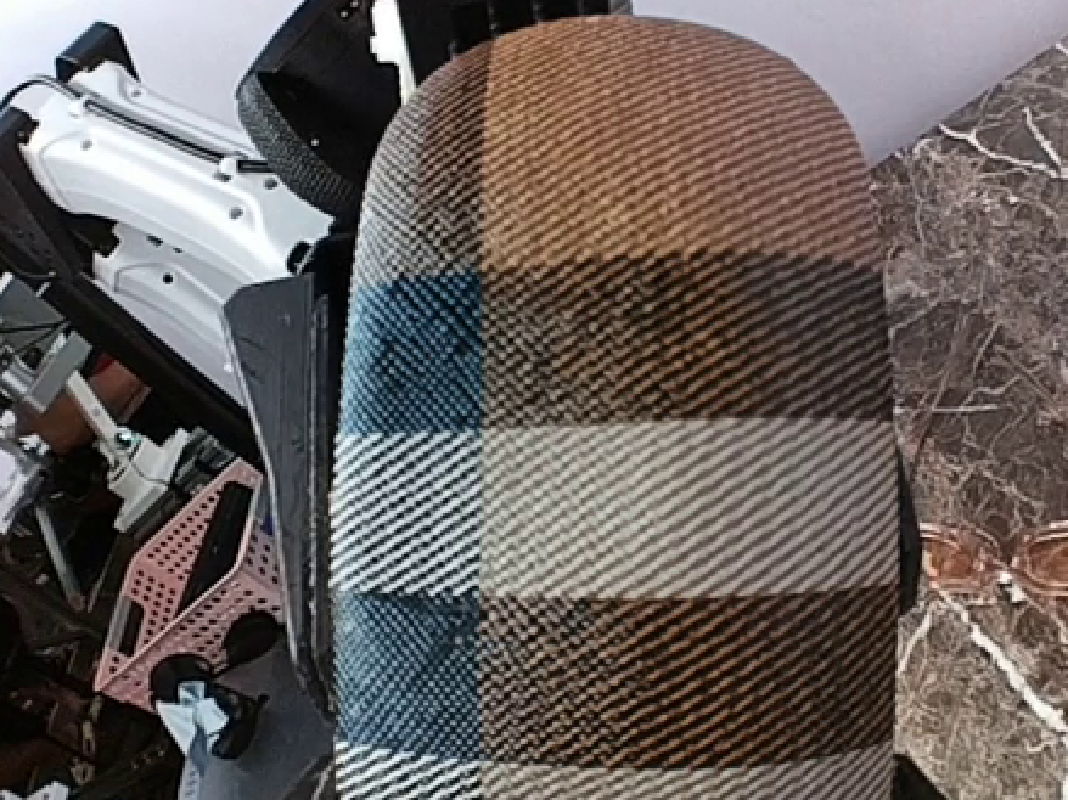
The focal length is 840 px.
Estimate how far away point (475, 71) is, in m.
0.091
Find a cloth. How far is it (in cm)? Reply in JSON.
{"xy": [616, 477], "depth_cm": 7.4}
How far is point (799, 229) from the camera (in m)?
0.082
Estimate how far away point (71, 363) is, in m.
0.778
